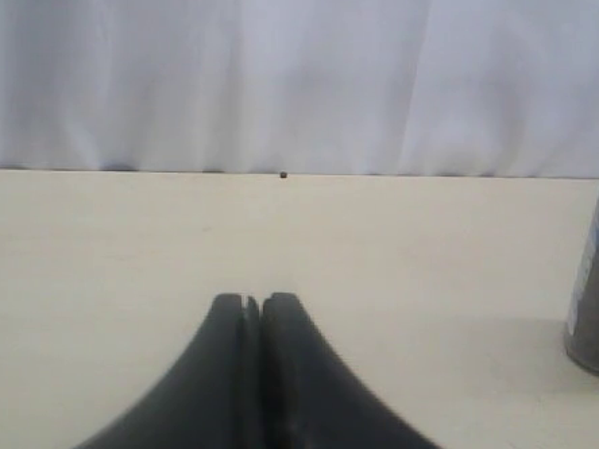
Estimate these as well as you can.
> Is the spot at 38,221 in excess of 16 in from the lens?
yes
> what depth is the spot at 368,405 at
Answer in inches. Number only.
3.2
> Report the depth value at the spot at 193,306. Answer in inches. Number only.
18.9
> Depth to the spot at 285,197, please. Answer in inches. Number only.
25.4
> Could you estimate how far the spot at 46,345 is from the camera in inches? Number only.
16.9
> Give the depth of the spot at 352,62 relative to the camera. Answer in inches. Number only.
25.2
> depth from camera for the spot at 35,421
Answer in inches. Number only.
14.7
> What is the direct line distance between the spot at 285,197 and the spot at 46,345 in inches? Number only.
11.1
